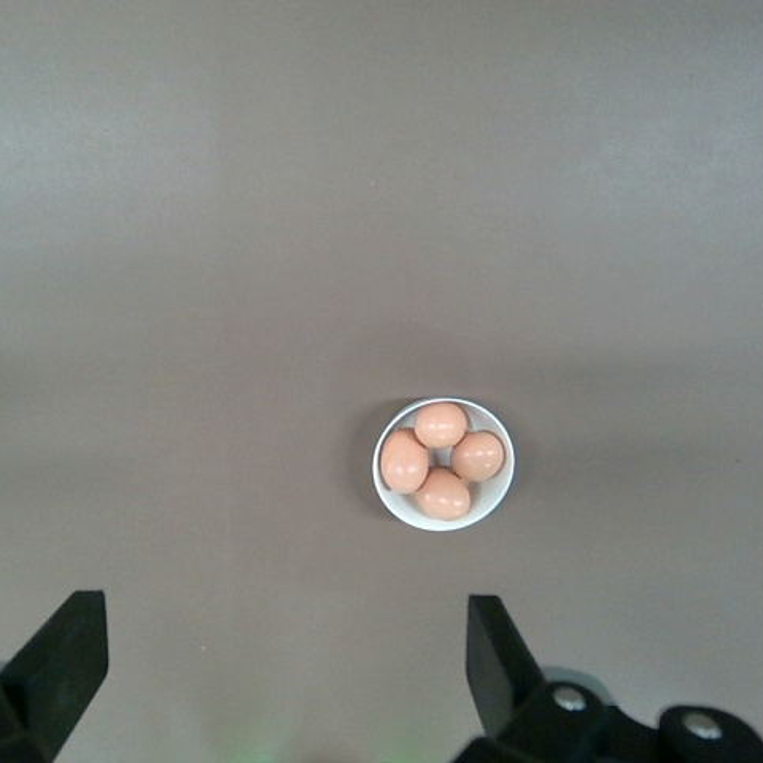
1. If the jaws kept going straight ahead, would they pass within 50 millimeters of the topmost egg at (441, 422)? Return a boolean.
false
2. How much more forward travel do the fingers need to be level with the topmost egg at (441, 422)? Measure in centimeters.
34.1 centimeters
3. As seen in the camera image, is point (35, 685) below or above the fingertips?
below
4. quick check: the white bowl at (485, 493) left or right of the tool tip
right
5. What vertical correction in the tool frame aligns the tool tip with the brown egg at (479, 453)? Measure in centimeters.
down: 3.8 centimeters
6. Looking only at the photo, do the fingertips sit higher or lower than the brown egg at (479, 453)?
lower
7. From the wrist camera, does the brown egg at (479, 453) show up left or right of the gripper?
right
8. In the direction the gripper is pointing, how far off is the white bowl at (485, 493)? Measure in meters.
0.357 meters
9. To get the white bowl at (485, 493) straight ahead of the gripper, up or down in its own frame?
down
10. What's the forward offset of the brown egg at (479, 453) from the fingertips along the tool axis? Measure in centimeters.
34.1 centimeters
